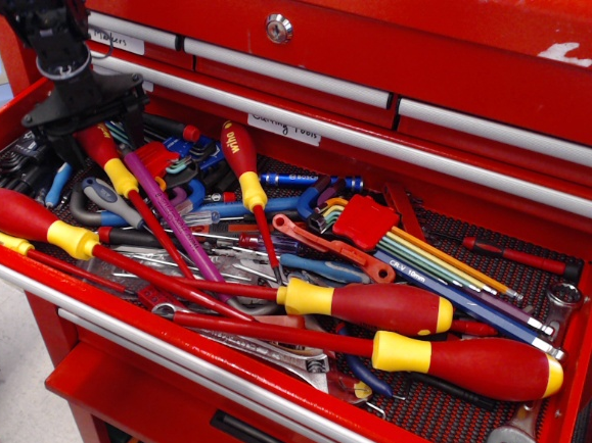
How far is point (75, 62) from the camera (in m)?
0.458
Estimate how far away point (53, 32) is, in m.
0.433
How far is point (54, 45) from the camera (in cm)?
44.1
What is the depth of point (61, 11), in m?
0.442
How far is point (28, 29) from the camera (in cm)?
43.6
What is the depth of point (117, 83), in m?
0.513
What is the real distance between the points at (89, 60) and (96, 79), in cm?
5.2
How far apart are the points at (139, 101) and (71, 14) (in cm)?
11.8
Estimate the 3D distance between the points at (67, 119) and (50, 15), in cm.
10.0
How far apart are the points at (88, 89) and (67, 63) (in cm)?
3.2
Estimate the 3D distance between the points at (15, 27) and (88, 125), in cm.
11.4
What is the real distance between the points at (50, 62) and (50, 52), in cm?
1.0
